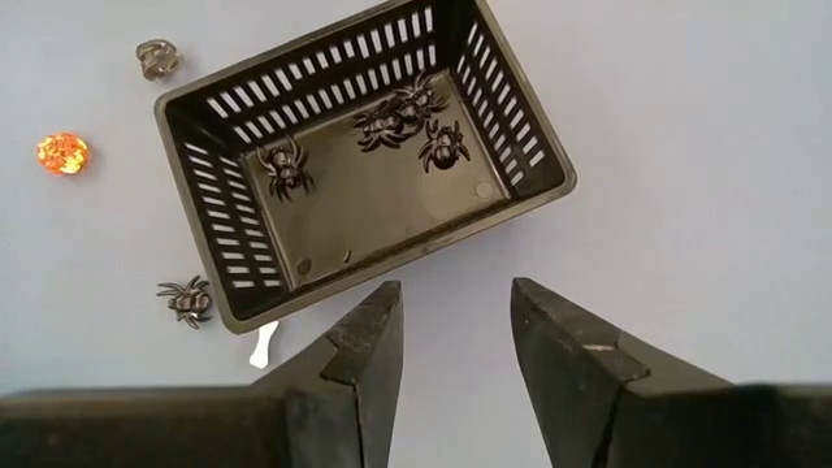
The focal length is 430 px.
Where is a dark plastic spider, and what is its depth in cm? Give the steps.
Location: (443, 148)
Opposite edges: (433, 122), (448, 168)
Span in the image = √((448 - 433)² + (168 - 122)²) = 48 px
Real span ≈ 2.7 cm
Depth = focal length × real span / span in the image = 430 × 2.7 / 48 = 24.2 cm
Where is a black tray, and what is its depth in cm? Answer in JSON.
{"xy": [385, 200], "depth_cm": 22.9}
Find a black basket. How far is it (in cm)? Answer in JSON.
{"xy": [299, 86], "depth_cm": 20.9}
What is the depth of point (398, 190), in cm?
22.9
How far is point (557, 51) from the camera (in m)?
0.240
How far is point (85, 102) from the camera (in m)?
0.252
